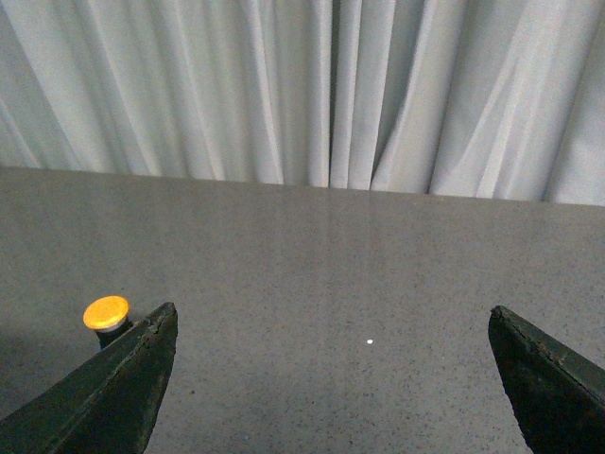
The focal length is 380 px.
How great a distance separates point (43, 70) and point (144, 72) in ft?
0.599

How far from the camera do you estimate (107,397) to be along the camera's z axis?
69 millimetres

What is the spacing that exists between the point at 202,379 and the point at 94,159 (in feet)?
2.052

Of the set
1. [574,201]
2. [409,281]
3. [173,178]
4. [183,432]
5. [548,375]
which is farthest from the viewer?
[173,178]

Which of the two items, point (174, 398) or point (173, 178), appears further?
point (173, 178)

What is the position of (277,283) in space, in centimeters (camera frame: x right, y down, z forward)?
(-3.1, 6.4, 46.3)

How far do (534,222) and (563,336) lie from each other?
234mm

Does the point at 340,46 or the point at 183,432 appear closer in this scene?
the point at 183,432

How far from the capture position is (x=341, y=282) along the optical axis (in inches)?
18.12

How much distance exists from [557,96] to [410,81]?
8.30 inches

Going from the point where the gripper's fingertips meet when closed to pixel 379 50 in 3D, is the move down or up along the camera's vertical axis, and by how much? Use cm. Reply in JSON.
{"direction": "up", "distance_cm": 27.1}

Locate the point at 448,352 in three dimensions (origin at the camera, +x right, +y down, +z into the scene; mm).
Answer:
(142, 117, 364)

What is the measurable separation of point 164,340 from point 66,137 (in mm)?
809

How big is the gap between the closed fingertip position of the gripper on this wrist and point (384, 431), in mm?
250

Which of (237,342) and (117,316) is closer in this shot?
(117,316)

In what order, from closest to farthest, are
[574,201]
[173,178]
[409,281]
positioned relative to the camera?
[409,281] < [574,201] < [173,178]

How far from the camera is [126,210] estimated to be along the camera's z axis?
0.639 meters

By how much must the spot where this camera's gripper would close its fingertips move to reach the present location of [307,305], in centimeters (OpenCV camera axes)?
(-0.2, 6.1, 32.8)

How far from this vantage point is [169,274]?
484mm

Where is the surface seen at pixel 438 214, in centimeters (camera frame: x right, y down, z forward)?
(21.2, -2.7, 58.8)

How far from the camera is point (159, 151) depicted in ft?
2.450

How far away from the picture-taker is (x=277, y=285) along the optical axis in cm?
45.9

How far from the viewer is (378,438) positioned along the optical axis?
296 millimetres

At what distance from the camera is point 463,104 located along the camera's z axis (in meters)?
0.536

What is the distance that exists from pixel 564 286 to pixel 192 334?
427mm

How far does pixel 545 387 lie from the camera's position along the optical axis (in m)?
0.078

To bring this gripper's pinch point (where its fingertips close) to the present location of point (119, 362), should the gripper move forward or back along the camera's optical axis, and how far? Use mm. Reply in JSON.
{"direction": "back", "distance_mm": 27}
